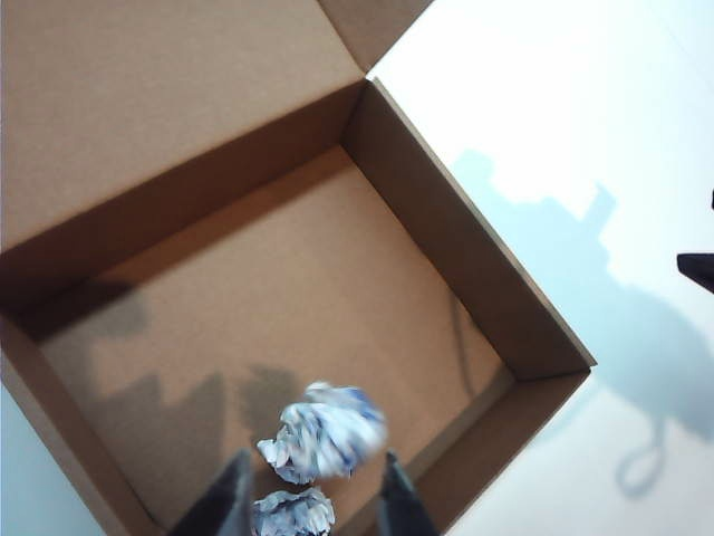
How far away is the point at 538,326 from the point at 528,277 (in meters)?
0.028

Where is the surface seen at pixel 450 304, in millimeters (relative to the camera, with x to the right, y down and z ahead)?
(50, 21, 305)

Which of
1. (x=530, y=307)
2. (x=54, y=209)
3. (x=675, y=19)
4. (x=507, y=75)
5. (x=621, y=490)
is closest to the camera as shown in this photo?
(x=54, y=209)

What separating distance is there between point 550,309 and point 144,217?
20.3 cm

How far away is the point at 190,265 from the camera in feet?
0.866

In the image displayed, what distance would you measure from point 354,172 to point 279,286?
86 mm

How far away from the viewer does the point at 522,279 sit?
0.259m

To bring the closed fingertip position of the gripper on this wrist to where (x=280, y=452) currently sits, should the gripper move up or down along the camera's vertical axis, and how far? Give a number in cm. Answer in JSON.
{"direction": "down", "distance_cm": 5.0}

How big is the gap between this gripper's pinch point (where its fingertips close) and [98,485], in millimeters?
129

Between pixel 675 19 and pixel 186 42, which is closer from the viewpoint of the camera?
pixel 186 42

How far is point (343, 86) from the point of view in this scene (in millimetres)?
252

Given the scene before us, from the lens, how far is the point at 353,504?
0.257 metres

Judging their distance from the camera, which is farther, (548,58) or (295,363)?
(548,58)

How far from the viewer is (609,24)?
1.388 feet

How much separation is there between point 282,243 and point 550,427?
19.2 cm

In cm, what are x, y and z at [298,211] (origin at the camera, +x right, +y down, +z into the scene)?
(-3.9, -3.3, 29.1)

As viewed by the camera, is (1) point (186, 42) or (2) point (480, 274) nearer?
(1) point (186, 42)

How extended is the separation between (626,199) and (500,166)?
10.6 centimetres

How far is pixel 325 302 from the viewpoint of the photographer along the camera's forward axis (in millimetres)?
281

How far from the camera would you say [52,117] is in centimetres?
20.9

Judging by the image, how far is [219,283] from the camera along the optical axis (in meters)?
0.266

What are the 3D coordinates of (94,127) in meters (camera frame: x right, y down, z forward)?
(-0.114, -0.059, 0.213)

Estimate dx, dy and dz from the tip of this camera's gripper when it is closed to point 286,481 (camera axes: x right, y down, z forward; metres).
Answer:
(-0.030, 0.066, 0.154)

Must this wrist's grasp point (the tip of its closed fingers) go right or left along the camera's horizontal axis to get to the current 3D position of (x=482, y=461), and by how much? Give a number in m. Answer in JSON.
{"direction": "right", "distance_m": 0.063}

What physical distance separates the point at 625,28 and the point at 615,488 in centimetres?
36.2

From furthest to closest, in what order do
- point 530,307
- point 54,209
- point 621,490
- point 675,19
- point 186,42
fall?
1. point 675,19
2. point 621,490
3. point 530,307
4. point 186,42
5. point 54,209

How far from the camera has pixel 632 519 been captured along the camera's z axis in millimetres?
305
